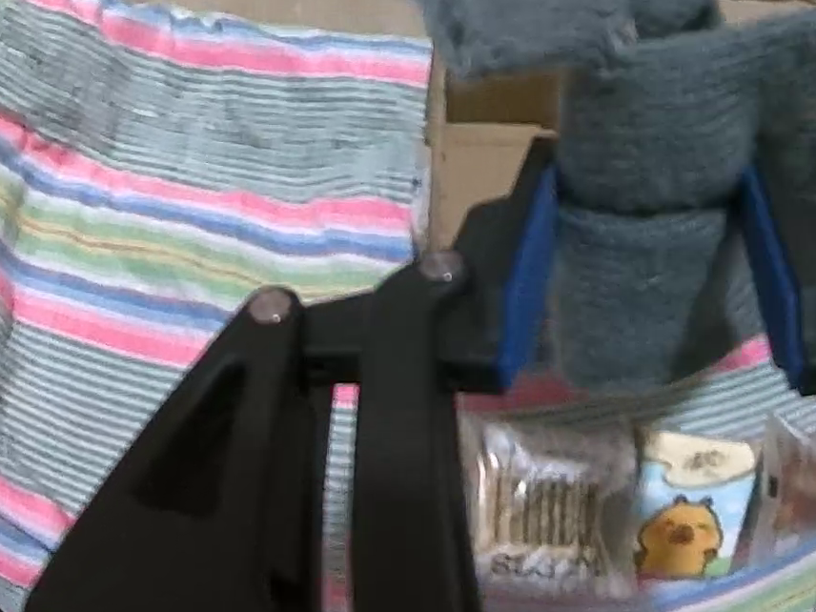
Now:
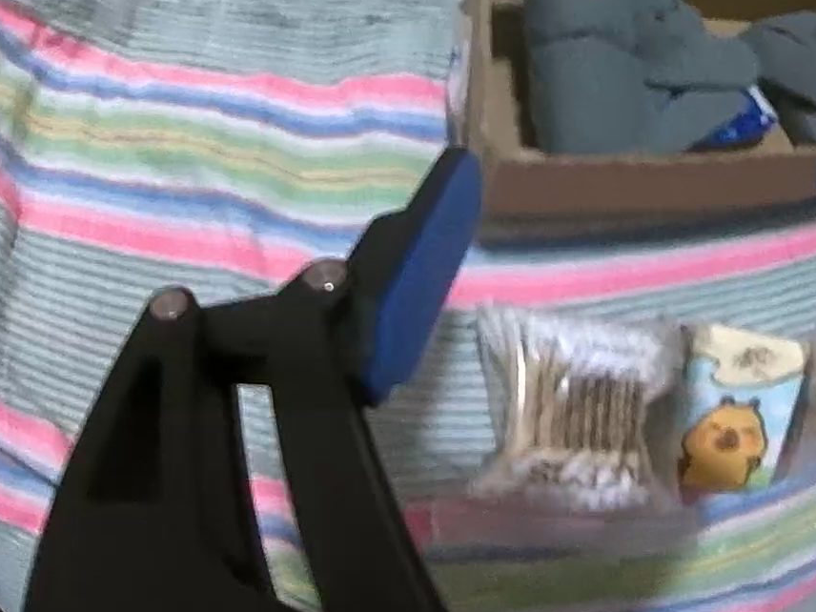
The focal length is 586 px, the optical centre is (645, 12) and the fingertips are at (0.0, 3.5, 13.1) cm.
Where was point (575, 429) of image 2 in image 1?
[533, 526]
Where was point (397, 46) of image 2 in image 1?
[363, 169]
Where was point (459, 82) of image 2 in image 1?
[421, 207]
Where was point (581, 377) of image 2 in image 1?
[537, 481]
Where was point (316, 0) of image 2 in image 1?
[286, 122]
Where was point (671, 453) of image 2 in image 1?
[628, 546]
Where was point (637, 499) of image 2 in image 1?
[596, 587]
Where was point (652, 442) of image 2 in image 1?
[608, 537]
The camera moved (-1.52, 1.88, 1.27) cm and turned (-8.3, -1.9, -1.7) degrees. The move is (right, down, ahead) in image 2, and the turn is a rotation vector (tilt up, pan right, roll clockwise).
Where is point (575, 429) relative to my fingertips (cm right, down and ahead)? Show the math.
Same point in image 1: (533, 526)
Lens distortion: too large to triangulate
Estimated depth ≈ 14.4 cm
Right of the camera ≈ -2.1 cm
Down from the camera ≈ 12.7 cm
Offset = (right, down, depth) - fingertips = (-2.1, 12.7, 14.4) - (0.0, 3.5, 13.1) = (-2.1, 9.2, 1.3) cm
Between the fingers? no
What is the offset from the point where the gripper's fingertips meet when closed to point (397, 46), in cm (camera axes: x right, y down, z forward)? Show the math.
Same point in image 1: (363, 169)
Lens distortion: too large to triangulate
Estimated depth ≈ 24.6 cm
Right of the camera ≈ -11.2 cm
Down from the camera ≈ 1.5 cm
Offset = (right, down, depth) - fingertips = (-11.2, 1.5, 24.6) - (0.0, 3.5, 13.1) = (-11.2, -2.0, 11.5) cm
Between the fingers? no
